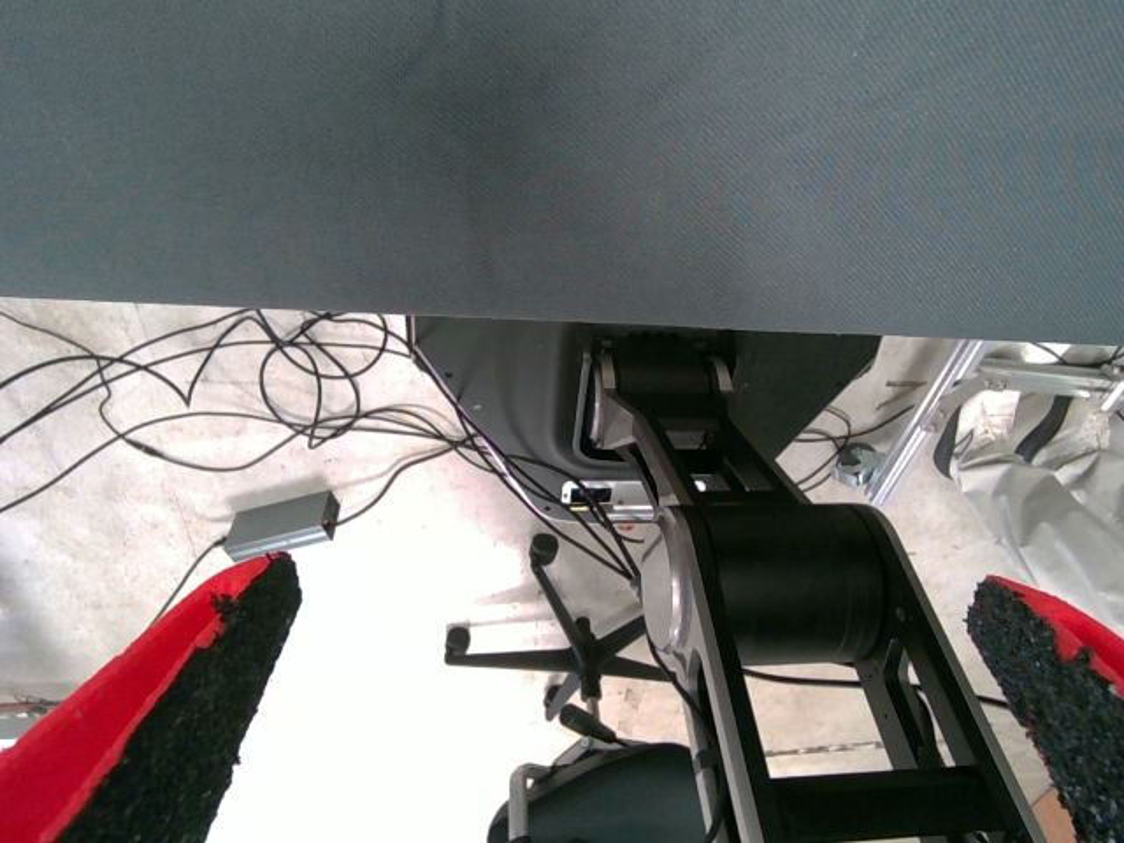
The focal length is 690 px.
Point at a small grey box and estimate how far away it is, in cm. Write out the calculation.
Position in the image: (299, 522)
Edge pixels: (226, 539), (337, 513)
Size in pixels = √((337 - 226)² + (539 - 513)²) = 114 px
Real size ≈ 22.2 cm
Depth = focal length × real size / size in pixels = 690 × 22.2 / 114 = 134.4 cm
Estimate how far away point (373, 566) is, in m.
1.497
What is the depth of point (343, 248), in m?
0.161
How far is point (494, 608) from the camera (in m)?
1.624
